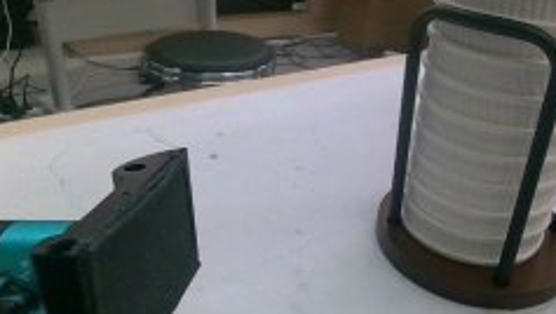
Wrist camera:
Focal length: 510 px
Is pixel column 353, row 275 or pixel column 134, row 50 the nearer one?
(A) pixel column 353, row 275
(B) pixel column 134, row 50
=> A
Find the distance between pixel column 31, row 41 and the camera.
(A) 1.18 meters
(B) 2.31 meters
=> B
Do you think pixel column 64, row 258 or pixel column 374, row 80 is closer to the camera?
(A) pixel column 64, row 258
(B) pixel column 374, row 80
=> A
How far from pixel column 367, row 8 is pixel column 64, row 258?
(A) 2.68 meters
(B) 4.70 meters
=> A
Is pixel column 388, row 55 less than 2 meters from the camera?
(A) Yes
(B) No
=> B
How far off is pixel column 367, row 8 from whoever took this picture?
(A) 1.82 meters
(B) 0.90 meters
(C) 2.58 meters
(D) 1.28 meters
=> C
